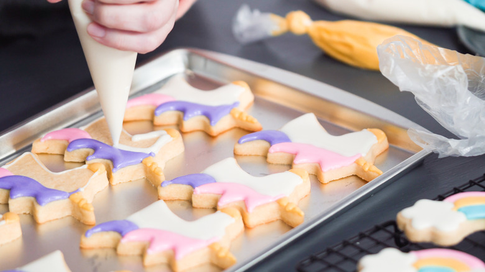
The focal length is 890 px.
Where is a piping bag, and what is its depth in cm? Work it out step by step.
Location: (320, 33)
Edges: (232, 22), (428, 42)
Size in pixels = √((428 − 232)² + (42 − 22)²) = 197 px
Real size ≈ 19.0 cm
Distance from the camera = focal length × real size / size in pixels = 890 × 19.0 / 197 = 85.8 cm
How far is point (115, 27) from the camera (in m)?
0.612
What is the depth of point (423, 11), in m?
0.884
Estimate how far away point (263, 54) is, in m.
0.898
